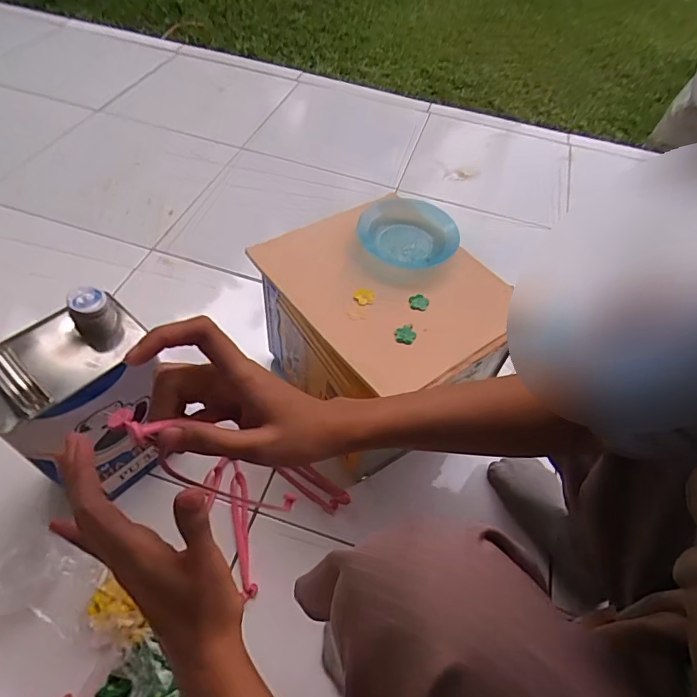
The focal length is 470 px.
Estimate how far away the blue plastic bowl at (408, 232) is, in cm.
61.7
